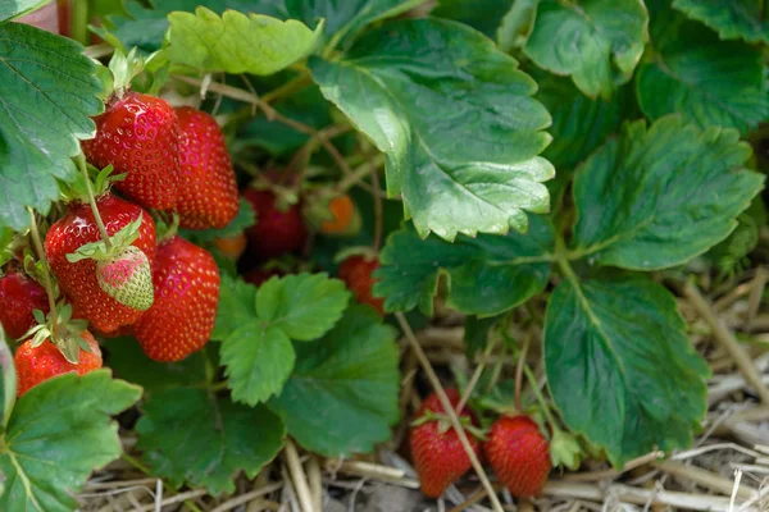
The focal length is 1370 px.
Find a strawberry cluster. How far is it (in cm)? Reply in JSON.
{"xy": [497, 448], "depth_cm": 47.5}
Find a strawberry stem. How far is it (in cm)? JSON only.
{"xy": [44, 269], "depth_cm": 39.3}
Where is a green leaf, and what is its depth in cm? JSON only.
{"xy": [444, 114], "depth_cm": 45.8}
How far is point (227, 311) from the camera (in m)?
0.472
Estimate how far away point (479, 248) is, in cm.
48.7
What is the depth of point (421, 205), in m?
0.438
